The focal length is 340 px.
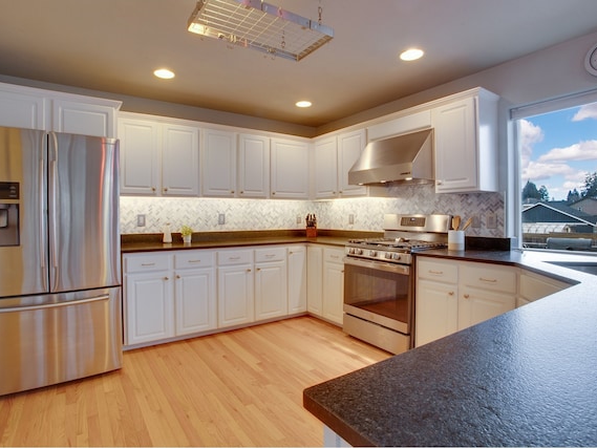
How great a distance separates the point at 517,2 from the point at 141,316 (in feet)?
12.0

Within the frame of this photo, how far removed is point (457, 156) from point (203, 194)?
2.56 meters

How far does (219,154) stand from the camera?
3.88 m

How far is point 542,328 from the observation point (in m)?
0.97

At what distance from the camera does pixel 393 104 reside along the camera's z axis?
392cm

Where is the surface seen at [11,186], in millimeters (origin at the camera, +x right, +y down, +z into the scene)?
(-1986, -260, 2289)

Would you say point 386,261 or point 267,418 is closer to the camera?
point 267,418

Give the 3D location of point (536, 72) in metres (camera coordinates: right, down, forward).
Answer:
(1.92, -1.22, 2.86)

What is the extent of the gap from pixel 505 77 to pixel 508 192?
992mm

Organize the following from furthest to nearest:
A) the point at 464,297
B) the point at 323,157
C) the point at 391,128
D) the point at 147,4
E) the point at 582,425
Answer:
the point at 323,157 → the point at 391,128 → the point at 464,297 → the point at 147,4 → the point at 582,425

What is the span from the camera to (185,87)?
3398 mm

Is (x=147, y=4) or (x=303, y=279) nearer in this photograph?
(x=147, y=4)

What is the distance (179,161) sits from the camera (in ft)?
11.9

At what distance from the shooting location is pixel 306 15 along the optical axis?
7.36ft

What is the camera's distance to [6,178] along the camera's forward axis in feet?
7.47

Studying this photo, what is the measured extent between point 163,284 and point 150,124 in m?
1.64

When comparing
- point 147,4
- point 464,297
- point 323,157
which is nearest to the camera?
point 147,4

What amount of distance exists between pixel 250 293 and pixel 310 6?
271 cm

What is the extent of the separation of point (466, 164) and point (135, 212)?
327cm

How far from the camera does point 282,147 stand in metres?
4.35

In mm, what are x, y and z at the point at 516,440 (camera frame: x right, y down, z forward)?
(301, 299, 488)

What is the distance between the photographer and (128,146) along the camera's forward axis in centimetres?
335

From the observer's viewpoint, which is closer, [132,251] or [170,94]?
[132,251]
